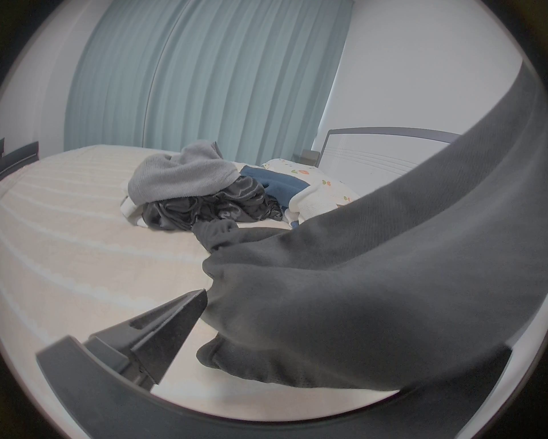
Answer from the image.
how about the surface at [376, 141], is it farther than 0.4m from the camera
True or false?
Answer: true
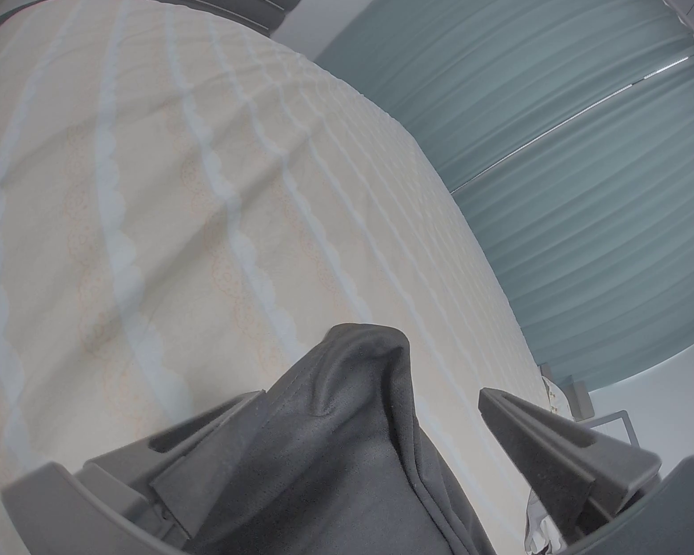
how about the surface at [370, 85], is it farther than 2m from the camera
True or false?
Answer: false
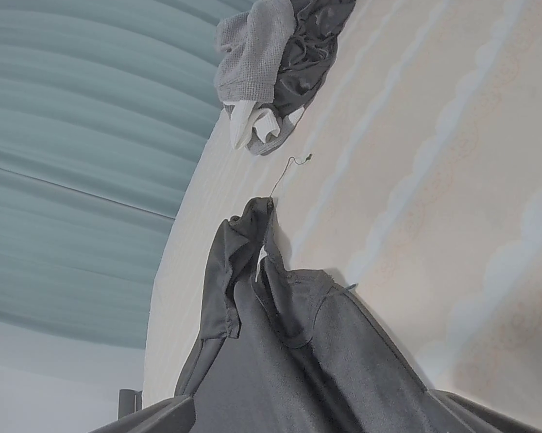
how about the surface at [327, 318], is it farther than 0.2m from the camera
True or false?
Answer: false
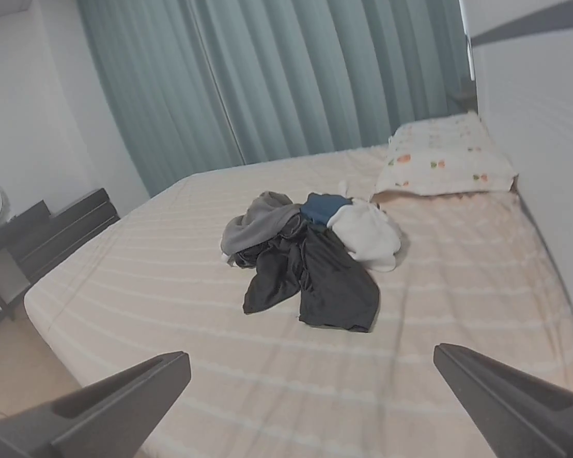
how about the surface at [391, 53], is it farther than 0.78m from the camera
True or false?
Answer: true
